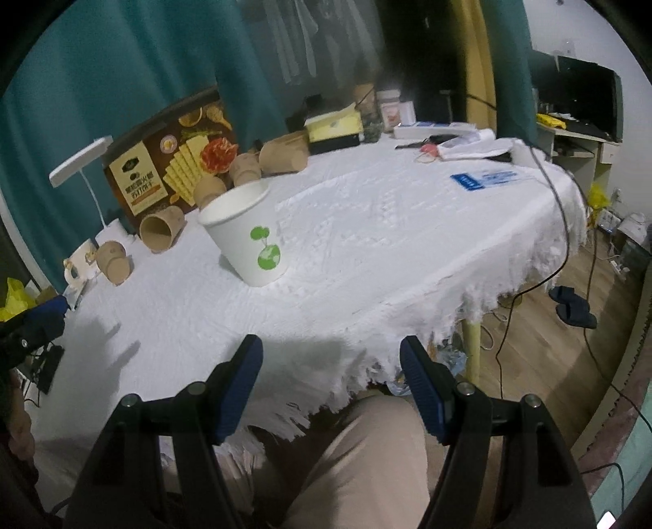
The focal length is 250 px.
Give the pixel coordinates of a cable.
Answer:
(560, 207)

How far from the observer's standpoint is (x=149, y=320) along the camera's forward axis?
253 millimetres

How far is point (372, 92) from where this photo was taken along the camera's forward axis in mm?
541

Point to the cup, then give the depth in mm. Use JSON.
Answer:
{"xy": [249, 236], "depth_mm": 205}

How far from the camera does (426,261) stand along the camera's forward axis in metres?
0.219

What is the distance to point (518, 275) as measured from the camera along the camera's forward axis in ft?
0.853

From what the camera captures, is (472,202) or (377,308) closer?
(377,308)

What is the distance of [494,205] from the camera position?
0.256m

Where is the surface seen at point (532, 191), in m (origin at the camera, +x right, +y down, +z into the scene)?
(0.298, -0.121, 0.261)

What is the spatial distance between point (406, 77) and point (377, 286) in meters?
1.194

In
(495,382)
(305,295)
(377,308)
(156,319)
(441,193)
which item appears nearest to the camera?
(377,308)

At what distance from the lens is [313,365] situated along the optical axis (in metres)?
0.188

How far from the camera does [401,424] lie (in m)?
0.274

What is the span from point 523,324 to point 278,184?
1.073 m

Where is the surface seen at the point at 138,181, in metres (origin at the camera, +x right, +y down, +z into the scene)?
(-0.448, -0.218, 0.431)

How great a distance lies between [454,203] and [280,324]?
24.5 centimetres

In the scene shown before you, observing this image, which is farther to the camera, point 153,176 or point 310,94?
point 310,94

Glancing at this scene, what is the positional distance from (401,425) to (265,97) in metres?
0.744

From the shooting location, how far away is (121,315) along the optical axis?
0.278 metres
